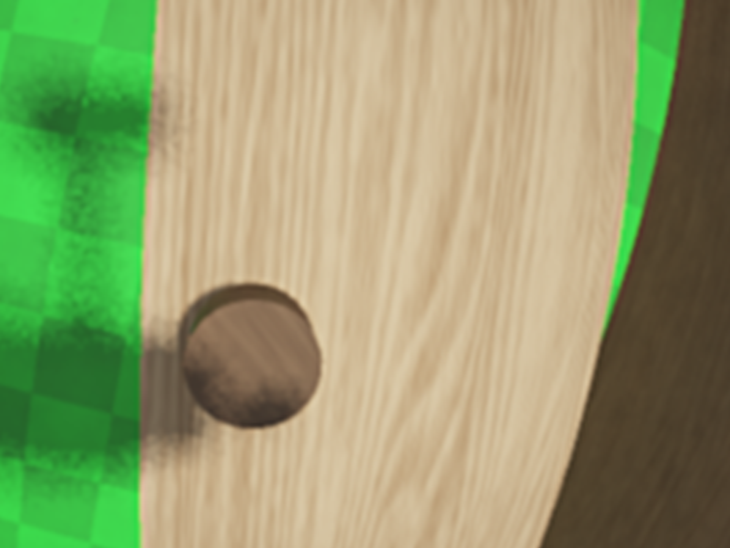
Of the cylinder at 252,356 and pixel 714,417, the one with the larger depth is pixel 714,417.
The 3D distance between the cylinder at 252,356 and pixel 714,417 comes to 545 mm.
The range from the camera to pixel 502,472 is 330 mm.
